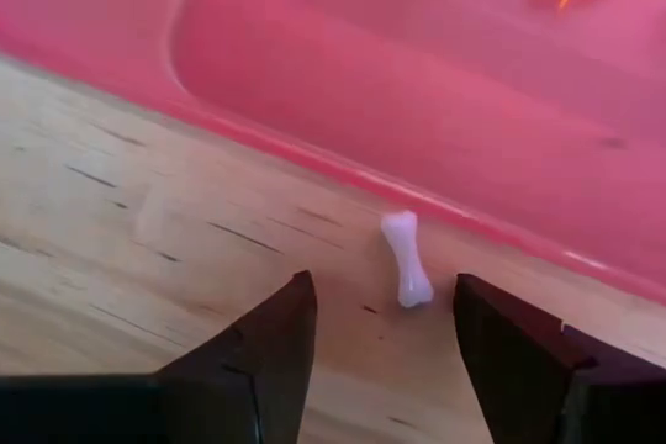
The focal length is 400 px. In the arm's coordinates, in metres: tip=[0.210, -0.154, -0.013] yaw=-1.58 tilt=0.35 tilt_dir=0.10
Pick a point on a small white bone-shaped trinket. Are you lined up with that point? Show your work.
Small white bone-shaped trinket: pixel (405, 257)
Where the gripper would land: (390, 289)
Offset right in the image ≈ 0.004 m
Offset up in the image ≈ 0.009 m
Image right, in the arm's axes = (cos(yaw), sin(yaw)) = (cos(-1.58), sin(-1.58)) = (-0.009, -1.000)
Image up, in the arm's axes = (-sin(yaw), cos(yaw)) = (1.000, -0.009)
Move = offset right · image right + offset up · image up = 0.004 · (-0.009, -1.000) + 0.009 · (1.000, -0.009) = (0.009, -0.004) m
Target = tip + move = (0.210, -0.154) + (0.009, -0.004) = (0.219, -0.158) m
Length of the move = √(0.009² + (-0.004)²) = 0.010 m
Lined up (within 0.02 m)? 0.010 < 0.02, so yes
